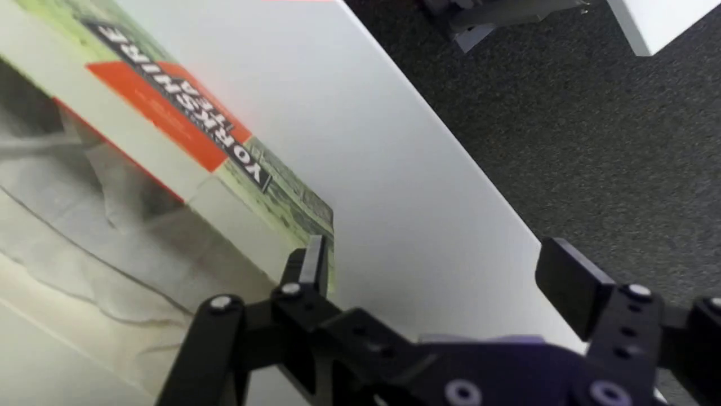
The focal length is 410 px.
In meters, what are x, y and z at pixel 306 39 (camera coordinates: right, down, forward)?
(-0.039, -0.119, 0.296)

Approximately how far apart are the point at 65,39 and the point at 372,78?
0.622 ft

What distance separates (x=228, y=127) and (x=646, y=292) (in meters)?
0.238

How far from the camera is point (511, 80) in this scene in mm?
1310

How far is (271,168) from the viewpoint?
0.282 metres

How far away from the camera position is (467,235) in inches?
14.05

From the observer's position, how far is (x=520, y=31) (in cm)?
124.9

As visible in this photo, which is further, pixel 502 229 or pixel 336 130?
pixel 502 229

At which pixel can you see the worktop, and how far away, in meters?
[405, 186], 0.339 meters

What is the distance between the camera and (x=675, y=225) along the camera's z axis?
1534 millimetres

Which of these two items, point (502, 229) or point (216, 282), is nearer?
point (216, 282)

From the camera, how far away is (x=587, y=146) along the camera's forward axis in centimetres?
139.8

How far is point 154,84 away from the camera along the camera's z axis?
216mm

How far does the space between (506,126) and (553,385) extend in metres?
1.390

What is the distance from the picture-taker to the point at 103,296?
10.13 inches

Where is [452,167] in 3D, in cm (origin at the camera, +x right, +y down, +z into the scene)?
(7.5, -3.0, 33.5)

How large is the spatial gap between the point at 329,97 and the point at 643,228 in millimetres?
1635

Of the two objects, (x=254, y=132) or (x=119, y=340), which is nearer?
(x=119, y=340)
